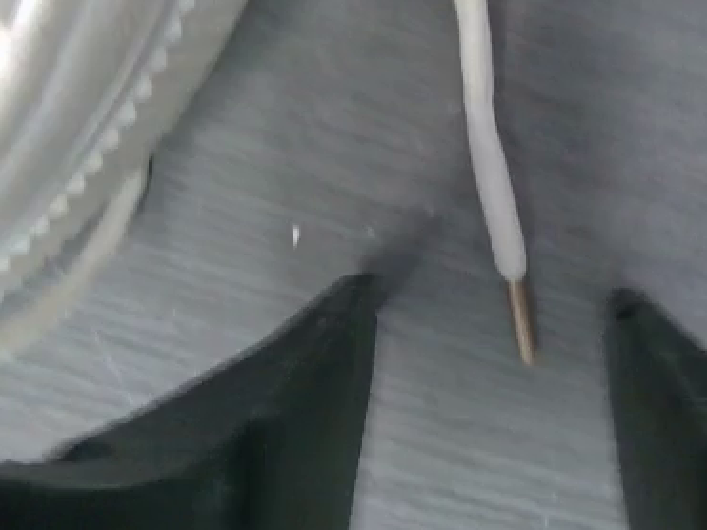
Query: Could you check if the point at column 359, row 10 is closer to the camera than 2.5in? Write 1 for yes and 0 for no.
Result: 0
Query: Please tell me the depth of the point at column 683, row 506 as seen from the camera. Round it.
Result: around 8cm
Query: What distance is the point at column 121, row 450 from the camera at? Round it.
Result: around 8cm
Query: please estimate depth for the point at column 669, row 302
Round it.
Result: around 14cm
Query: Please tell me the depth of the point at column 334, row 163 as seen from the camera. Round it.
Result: around 14cm
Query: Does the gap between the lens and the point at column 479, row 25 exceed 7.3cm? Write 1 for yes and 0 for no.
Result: 1
